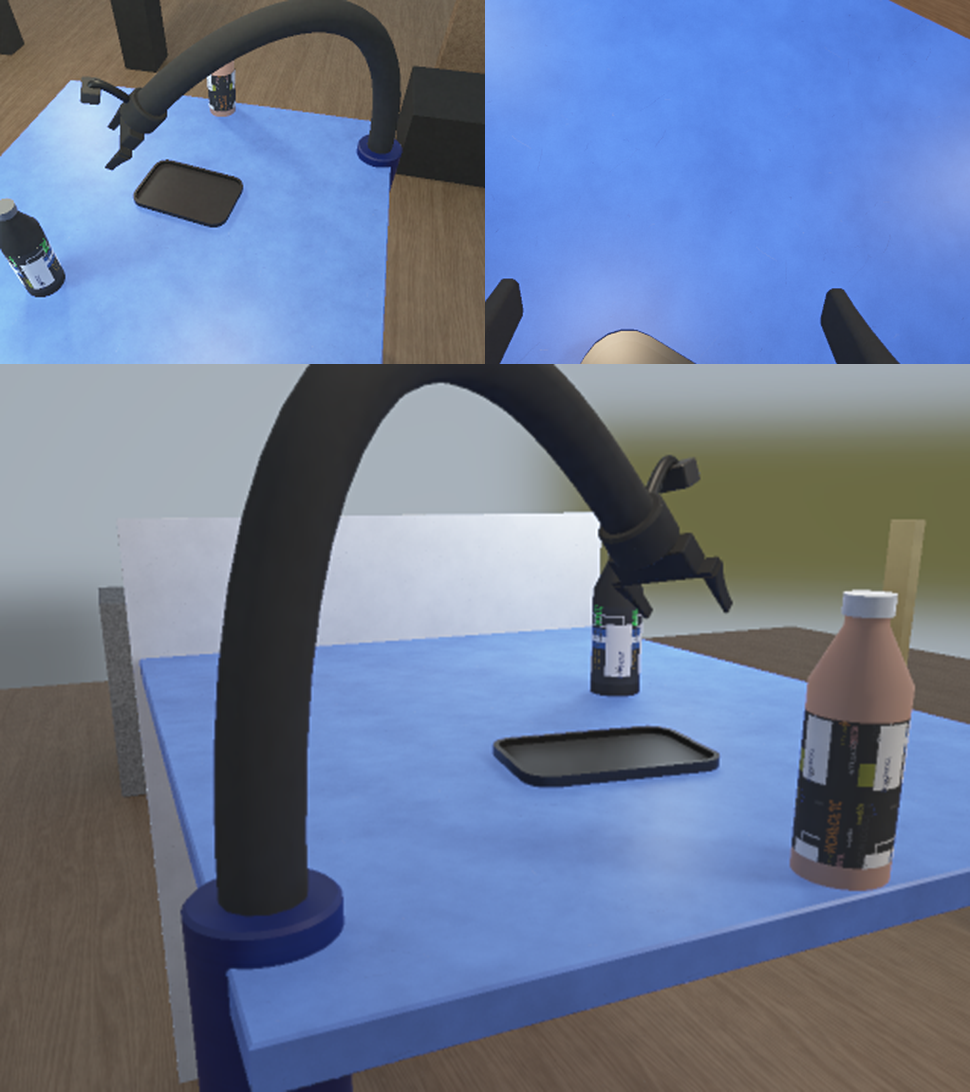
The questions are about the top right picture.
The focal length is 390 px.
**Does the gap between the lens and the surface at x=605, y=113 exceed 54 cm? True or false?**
false

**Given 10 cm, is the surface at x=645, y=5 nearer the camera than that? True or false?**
false

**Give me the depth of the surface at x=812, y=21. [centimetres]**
around 32.6 cm

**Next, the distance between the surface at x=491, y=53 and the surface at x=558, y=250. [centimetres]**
around 14.2 cm

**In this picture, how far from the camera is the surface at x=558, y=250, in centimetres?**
around 22.3 cm

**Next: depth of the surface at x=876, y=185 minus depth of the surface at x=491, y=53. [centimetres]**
around 5.8 cm

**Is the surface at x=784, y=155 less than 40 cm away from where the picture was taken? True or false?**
true

